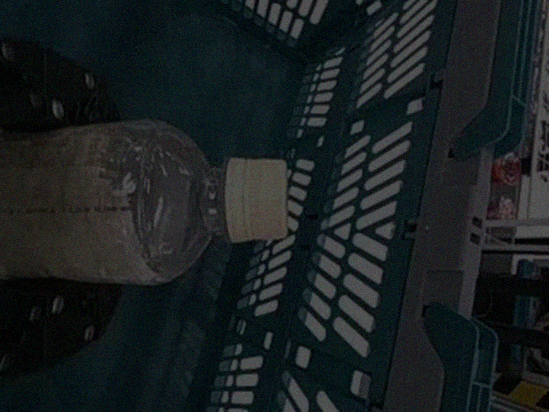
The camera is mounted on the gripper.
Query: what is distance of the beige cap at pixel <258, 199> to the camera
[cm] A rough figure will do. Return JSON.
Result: {"estimate_cm": 14}
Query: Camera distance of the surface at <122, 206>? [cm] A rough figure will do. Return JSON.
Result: {"estimate_cm": 13}
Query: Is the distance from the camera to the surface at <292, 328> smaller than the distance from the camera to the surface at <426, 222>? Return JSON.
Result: {"estimate": false}
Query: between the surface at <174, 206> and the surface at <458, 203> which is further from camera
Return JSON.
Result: {"estimate": "surface at <458, 203>"}
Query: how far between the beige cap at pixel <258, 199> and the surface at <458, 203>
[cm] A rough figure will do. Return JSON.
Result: {"estimate_cm": 11}
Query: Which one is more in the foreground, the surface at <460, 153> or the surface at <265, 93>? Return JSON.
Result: {"estimate": "surface at <460, 153>"}
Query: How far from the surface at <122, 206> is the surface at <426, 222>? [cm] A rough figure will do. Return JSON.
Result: {"estimate_cm": 15}
